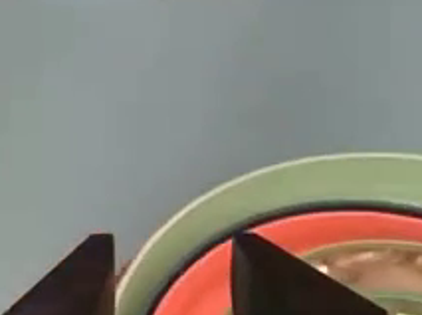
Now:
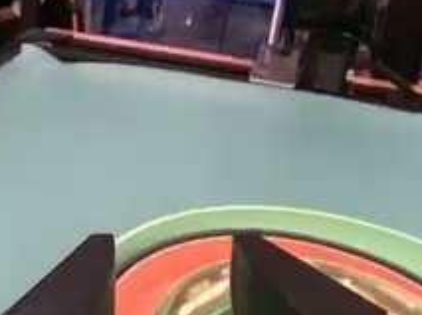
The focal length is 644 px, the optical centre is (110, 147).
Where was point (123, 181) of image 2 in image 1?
[114, 134]
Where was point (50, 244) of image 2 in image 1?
[49, 256]
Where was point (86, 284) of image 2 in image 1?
on the gripper
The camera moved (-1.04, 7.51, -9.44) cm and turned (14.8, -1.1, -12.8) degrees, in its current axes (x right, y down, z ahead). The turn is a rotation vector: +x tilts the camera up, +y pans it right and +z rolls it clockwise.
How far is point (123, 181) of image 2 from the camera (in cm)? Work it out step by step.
Same point in image 1: (114, 134)
Lens distortion: small
With the camera's turn undone = (114, 134) rotated by (-14.8, 1.1, 12.8) degrees = (111, 305)
Disparity in y = 305 - 181 = 124 px
Pixels from centre = 305 - 147 = 158 px
Depth = (focal length × move down - pixels from centre × move ahead) / disparity = (644 × 7.51 - 158 × (-9.44)) / 124 = (4836.44 - (-1491.52)) / 124 = 6327.96 / 124 = 51.0 cm
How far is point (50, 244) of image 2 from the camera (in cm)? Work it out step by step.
Same point in image 1: (49, 256)
Lens distortion: small
With the camera's turn undone = (49, 256) rotated by (-14.8, 1.1, 12.8) degrees = (13, 420)
Disparity in y = 420 - 244 = 176 px
Pixels from centre = 420 - 147 = 273 px
Depth = (focal length × move down - pixels from centre × move ahead) / disparity = (644 × 7.51 - 273 × (-9.44)) / 176 = (4836.44 - (-2577.12)) / 176 = 7413.56 / 176 = 42.1 cm
